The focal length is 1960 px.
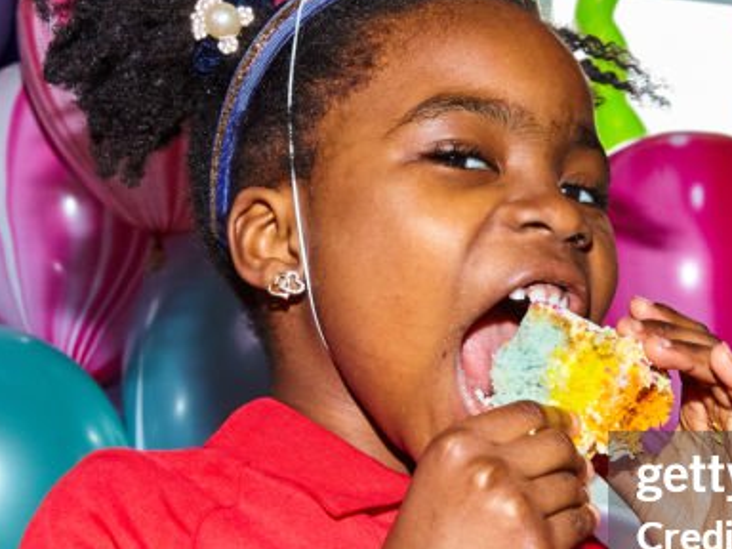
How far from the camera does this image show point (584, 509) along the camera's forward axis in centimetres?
106

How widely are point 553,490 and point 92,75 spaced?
69cm

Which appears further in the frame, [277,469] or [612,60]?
[612,60]

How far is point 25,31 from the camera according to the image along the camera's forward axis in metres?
2.48

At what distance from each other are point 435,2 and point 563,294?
0.80 ft

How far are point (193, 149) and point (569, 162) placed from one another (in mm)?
425

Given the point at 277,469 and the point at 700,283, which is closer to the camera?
the point at 277,469

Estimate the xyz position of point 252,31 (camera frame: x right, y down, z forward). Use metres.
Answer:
(-0.09, -0.19, 1.50)

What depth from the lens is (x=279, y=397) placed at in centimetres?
134

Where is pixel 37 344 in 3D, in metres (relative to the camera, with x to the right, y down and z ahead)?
(-0.43, 0.09, 2.59)

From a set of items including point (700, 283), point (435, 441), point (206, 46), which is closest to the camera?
point (435, 441)

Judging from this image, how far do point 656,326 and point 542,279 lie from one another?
0.36 feet

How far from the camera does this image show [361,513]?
122cm

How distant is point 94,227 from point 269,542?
167 centimetres

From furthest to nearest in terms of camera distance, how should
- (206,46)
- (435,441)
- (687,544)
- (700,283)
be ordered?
(700,283) → (206,46) → (687,544) → (435,441)

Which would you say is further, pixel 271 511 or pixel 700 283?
pixel 700 283

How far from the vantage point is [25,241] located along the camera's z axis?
111 inches

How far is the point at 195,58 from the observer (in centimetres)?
153

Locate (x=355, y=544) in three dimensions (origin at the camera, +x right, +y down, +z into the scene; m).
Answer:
(-0.01, 0.17, 1.20)

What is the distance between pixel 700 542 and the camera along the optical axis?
4.03 feet

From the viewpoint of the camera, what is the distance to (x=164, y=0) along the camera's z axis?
1.57 metres

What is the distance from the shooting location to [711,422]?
4.10 feet

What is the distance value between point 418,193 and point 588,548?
1.14 ft
